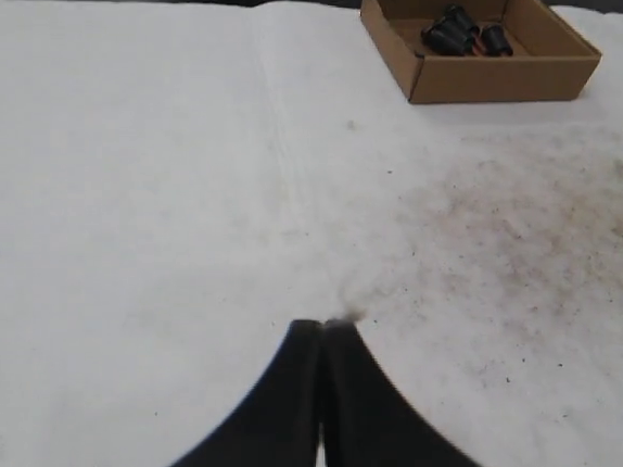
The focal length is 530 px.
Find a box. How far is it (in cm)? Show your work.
Location: (552, 62)
Opposite edges: (372, 39), (583, 39)
Apparent size = 583 - 372 = 211 px
Actual size ~ 17.6 cm
Distance from the camera = focal length * actual size / apparent size = 530 * 17.6 / 211 = 44.2 cm
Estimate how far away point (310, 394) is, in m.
0.086
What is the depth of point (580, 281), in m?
0.305
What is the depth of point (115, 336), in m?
0.243
